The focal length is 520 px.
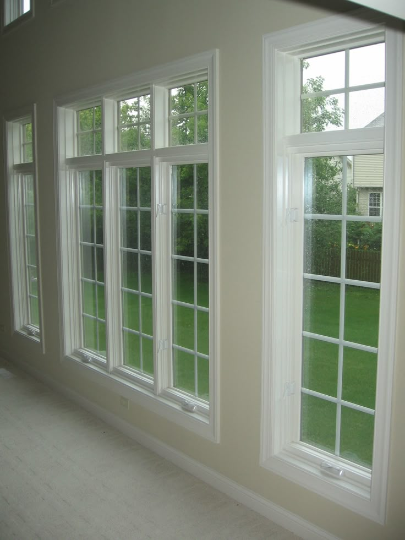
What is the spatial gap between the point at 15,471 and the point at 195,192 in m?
2.56

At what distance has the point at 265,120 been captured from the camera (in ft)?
10.1

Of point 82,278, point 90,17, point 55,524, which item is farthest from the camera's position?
point 82,278

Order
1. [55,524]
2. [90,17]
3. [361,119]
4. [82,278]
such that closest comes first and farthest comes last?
[361,119]
[55,524]
[90,17]
[82,278]

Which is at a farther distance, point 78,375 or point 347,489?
point 78,375

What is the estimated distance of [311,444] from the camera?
3299 millimetres

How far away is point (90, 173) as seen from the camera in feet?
16.5

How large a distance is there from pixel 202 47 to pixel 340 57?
0.99 meters

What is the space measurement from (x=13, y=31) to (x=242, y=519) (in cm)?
535

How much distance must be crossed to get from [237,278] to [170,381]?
1333 millimetres

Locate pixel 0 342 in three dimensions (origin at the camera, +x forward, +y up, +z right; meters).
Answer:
(6.95, -0.95, -2.67)

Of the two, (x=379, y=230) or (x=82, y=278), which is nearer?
(x=379, y=230)

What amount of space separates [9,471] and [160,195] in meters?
2.44

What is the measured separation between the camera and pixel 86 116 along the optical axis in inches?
196

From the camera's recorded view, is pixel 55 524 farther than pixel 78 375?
No

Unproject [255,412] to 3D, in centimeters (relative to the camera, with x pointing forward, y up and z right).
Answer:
(340, -92, 34)

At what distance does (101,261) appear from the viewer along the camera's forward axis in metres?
5.09

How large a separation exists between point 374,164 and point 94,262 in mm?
3127

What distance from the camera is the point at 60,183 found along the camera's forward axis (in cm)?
515

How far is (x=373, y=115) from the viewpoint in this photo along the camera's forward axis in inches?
108

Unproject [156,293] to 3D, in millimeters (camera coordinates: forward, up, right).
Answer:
(4172, -188, -366)

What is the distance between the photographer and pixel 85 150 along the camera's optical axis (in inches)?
199

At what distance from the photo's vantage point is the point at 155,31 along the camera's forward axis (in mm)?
3795
